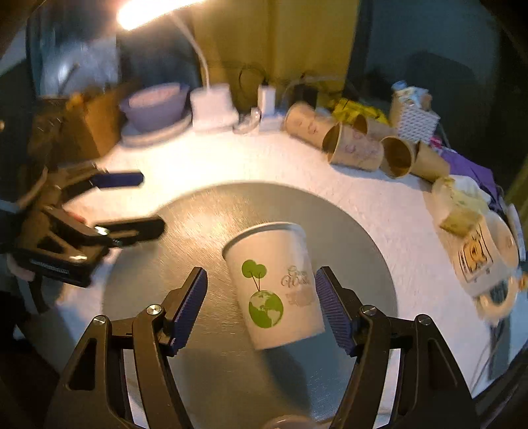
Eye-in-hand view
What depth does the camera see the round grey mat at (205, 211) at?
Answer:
24.7 cm.
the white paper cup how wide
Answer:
5.5 cm.
